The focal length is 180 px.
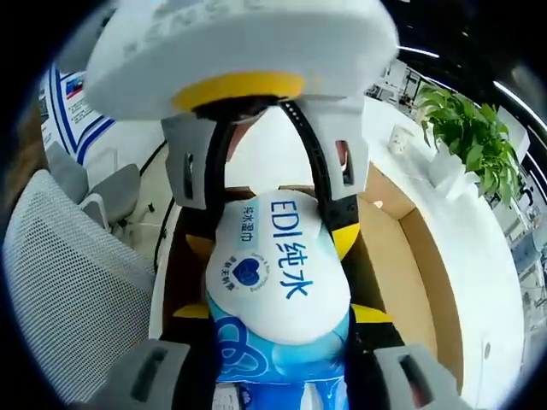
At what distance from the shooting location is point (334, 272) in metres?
0.088

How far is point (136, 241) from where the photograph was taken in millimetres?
1084

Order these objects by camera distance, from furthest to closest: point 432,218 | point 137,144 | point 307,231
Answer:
point 137,144
point 432,218
point 307,231

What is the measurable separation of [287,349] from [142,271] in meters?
0.217

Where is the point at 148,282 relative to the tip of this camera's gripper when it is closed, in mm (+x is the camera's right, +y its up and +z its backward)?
(-189, -27, -55)

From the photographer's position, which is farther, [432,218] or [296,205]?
[432,218]

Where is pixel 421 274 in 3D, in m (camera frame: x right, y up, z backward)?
(0.191, -0.073, -0.183)

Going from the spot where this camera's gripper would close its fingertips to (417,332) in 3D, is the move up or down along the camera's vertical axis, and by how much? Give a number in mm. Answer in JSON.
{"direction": "down", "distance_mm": 77}

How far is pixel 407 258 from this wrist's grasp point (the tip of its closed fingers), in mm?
164

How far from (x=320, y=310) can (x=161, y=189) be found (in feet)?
5.809

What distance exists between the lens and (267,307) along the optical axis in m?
0.075

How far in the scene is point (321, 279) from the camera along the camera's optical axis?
3.29 inches

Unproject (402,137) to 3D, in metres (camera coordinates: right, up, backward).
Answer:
(0.351, 0.241, -0.397)

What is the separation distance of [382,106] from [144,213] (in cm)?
207.8

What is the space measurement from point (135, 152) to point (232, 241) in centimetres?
200.7

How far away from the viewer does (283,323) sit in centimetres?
7.0

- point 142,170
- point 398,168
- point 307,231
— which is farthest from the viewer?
point 142,170

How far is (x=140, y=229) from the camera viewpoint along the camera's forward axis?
115.1 centimetres

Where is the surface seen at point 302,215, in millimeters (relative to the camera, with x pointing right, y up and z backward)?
(13, 3, -104)

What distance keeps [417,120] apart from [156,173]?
599.0 centimetres

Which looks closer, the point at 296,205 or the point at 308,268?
the point at 308,268

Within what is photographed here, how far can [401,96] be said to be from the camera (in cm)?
335.1

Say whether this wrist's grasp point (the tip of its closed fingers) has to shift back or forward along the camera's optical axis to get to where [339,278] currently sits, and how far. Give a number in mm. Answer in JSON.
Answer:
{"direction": "back", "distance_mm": 41}

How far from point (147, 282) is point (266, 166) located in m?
0.278

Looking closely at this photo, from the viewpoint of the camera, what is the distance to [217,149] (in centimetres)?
8.1

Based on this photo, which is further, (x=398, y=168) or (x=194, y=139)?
(x=398, y=168)

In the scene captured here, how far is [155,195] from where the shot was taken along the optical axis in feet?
4.431
